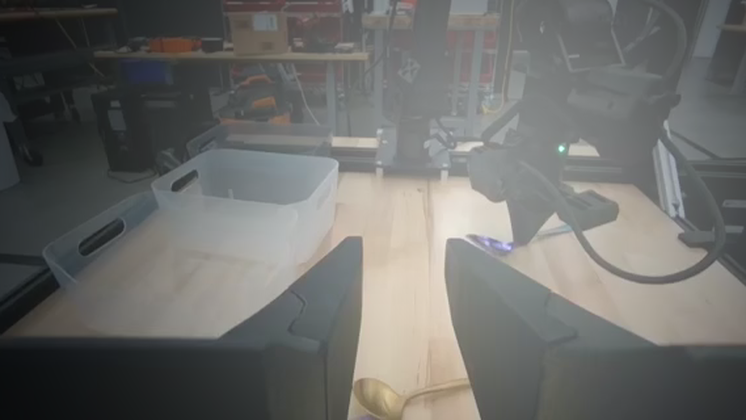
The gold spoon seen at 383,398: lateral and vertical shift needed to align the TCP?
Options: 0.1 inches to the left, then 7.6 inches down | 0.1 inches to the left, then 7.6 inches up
0.1 inches to the left, then 7.6 inches down

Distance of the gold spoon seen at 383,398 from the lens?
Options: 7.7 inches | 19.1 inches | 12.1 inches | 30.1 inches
12.1 inches

